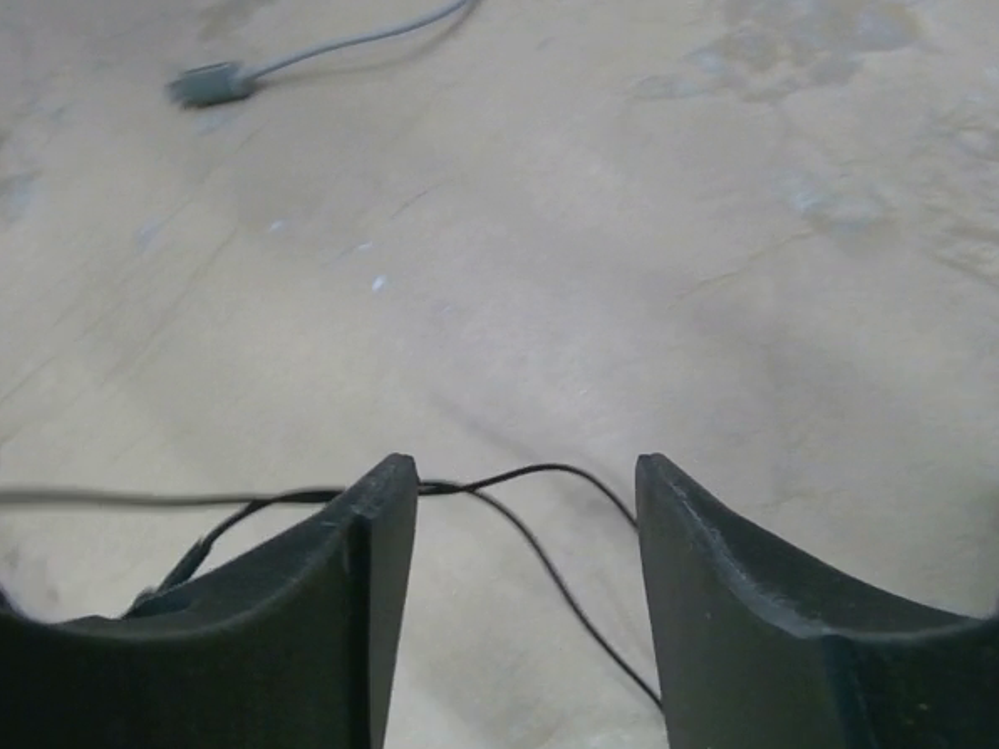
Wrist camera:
**How far ahead of the fingertips, along the gripper's axis, is the plug at (215, 84)?
[A] 73mm [B] 145mm [C] 289mm**
C

**Is the plug at (215, 84) left or right of the gripper, and by how much?
[A] right by 168mm [B] left by 168mm**
B

